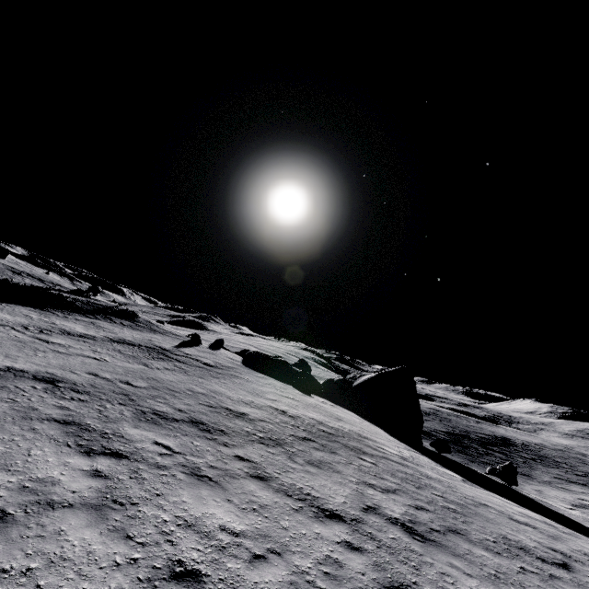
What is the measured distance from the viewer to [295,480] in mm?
8844

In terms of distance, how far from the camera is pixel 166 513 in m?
5.85

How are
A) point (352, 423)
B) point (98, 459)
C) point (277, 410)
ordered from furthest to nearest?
point (352, 423)
point (277, 410)
point (98, 459)

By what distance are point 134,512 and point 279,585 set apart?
2.98 meters

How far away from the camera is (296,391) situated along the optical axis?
25812 mm

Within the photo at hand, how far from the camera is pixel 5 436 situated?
6.89 meters

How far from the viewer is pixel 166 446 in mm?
8711

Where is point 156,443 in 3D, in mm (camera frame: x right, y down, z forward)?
(-4099, 4428, 8773)

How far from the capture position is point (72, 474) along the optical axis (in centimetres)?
623

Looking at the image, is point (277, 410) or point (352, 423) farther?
point (352, 423)

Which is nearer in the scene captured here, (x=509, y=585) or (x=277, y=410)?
(x=509, y=585)

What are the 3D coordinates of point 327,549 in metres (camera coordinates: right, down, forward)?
(0.68, 5.33, 6.15)

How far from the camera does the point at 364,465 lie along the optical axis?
39.3ft

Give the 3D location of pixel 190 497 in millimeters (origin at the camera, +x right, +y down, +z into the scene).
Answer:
(-2325, 4557, 6613)

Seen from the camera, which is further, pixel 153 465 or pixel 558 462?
pixel 558 462

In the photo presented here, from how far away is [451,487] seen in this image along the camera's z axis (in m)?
12.4

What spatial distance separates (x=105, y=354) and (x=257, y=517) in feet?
54.5

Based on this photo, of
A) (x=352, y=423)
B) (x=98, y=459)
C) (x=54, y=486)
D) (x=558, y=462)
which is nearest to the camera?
(x=54, y=486)

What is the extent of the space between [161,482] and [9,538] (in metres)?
2.84

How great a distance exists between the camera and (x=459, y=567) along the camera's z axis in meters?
6.79

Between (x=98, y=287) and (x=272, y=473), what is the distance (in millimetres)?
81769

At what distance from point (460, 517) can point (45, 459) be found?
38.4ft

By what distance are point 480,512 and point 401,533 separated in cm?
515
